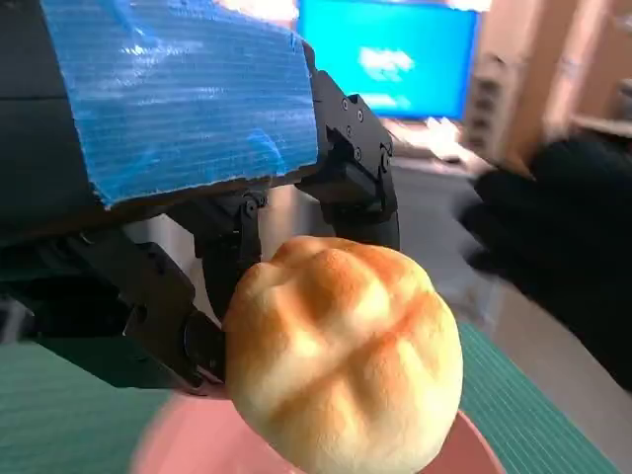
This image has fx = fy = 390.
The surface at (17, 369) and the pink bowl at (188, 443): which of them is farther from the lens? Reply in plain English.
=> Of the surface at (17, 369) and the pink bowl at (188, 443), the one with the larger depth is the surface at (17, 369).
depth of the surface at (344, 42)
No need to be exact. Reply in plain English.
=> Relative to the camera, the surface at (344, 42) sits at a depth of 116 cm.
Is the separation between the surface at (425, 190) and the camera under 44 cm?
=> no
